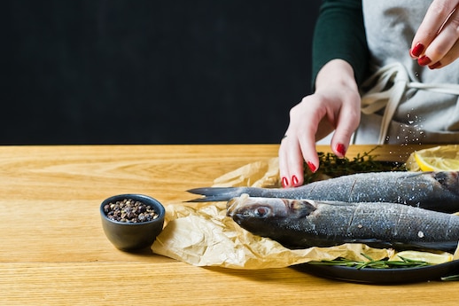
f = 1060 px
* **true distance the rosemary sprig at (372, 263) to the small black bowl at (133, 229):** 0.234 m.
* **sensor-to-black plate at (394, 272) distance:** 0.985 m.
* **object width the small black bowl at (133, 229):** 0.059 m.
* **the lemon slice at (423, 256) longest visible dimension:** 0.056 m.
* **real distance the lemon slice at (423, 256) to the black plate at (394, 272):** 0.045 m.
